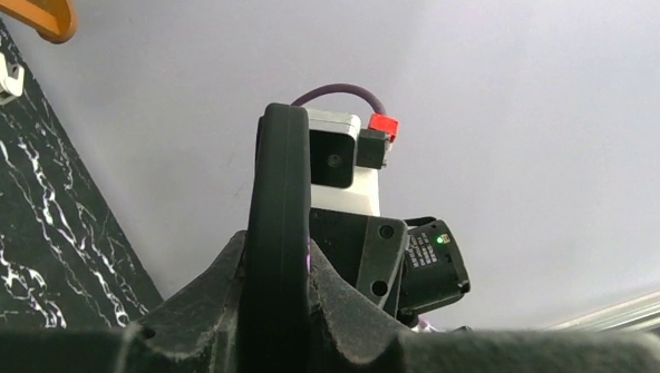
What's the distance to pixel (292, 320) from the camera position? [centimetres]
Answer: 9.3cm
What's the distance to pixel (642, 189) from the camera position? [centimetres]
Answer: 76.4cm
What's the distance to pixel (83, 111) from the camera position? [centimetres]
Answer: 69.7cm
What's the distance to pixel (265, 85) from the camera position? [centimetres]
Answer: 70.1cm
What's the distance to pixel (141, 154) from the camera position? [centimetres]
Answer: 72.4cm
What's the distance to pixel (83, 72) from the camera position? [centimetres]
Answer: 68.7cm
